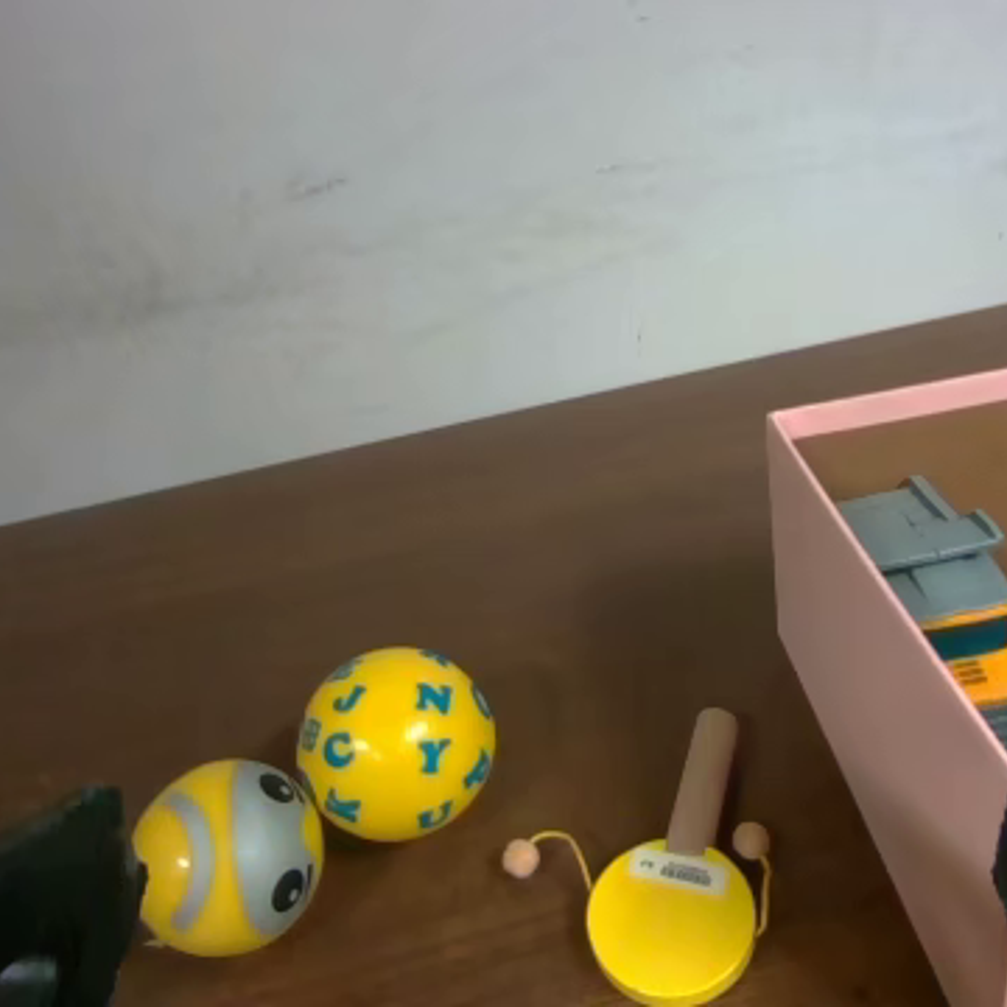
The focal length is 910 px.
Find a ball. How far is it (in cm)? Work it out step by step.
Location: (395, 728)
Endpoints: (325, 814), (465, 674)
Size in pixels = sqrt((465 - 325)^2 + (814 - 674)^2) = 198 px
Real size ≈ 6.2 cm
Depth = focal length * real size / size in pixels = 910 * 6.2 / 198 = 28.5 cm
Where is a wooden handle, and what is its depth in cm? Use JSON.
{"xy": [714, 737], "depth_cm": 31.4}
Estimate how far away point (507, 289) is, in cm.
58.3
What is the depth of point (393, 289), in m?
0.570
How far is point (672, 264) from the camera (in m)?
0.596
